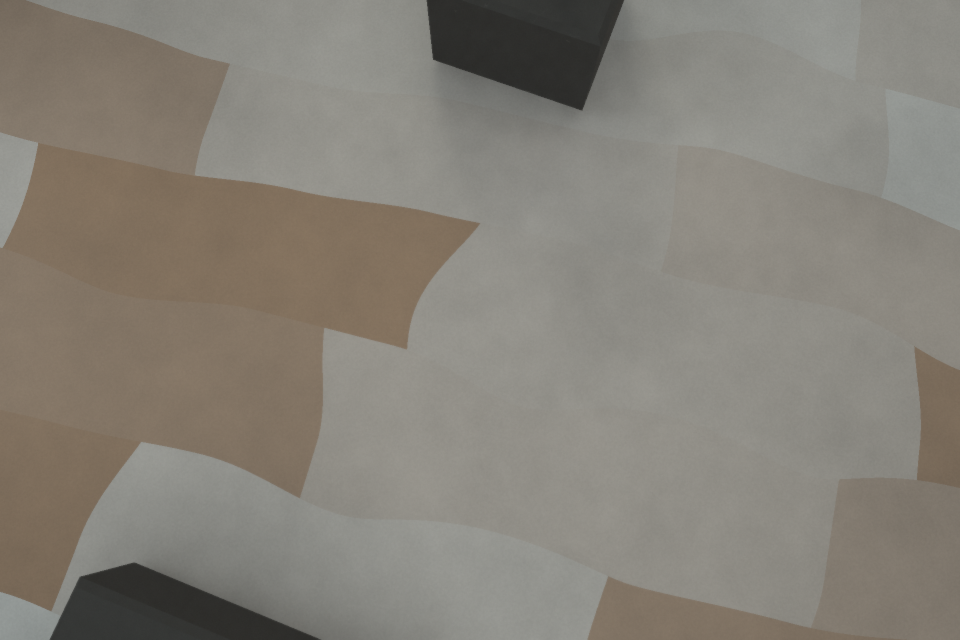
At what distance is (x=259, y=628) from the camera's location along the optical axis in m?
0.194

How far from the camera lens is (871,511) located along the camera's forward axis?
21.5cm

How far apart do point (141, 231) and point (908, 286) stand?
263 millimetres

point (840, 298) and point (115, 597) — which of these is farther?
point (840, 298)

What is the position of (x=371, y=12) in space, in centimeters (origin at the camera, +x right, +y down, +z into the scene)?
(-4.1, -11.5, 25.4)

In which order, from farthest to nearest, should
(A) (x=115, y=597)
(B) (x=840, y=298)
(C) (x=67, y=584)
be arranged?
(B) (x=840, y=298)
(C) (x=67, y=584)
(A) (x=115, y=597)

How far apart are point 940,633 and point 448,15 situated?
9.68 inches

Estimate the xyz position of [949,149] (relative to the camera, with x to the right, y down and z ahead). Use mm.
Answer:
(168, -61, 243)

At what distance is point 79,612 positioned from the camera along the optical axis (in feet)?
0.579

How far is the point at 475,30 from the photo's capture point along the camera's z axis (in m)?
0.222

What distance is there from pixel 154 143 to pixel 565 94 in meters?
0.147

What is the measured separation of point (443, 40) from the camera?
0.766 ft

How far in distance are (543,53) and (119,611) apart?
20.3cm

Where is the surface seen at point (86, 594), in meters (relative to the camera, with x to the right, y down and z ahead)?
(-0.103, 0.072, 0.177)

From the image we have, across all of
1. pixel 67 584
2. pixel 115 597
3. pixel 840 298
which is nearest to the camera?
pixel 115 597

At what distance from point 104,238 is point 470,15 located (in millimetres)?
145

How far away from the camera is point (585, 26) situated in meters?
0.206

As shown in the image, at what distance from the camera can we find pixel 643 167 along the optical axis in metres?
0.241

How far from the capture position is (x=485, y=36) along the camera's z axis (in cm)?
22.3

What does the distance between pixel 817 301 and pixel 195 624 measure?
21.4 cm

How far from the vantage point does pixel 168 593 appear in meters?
0.193

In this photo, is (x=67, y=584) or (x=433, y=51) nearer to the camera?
(x=67, y=584)
